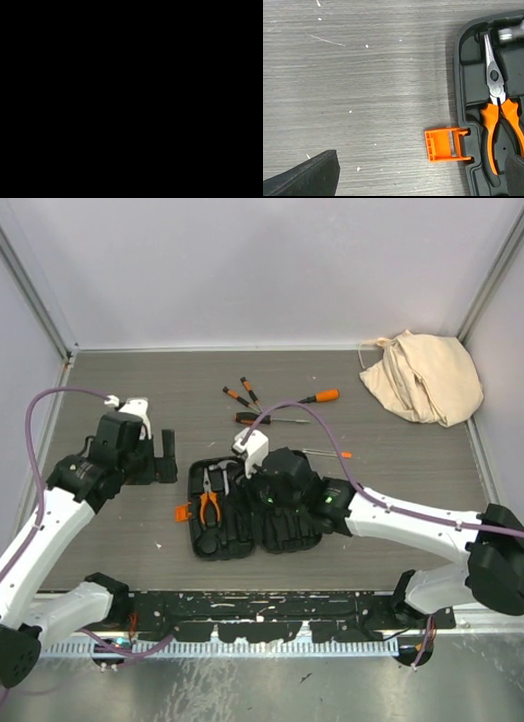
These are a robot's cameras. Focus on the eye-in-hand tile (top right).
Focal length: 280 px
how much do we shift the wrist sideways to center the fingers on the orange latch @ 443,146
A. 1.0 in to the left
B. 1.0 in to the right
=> B.
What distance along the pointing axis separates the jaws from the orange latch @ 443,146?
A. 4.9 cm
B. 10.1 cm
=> B.
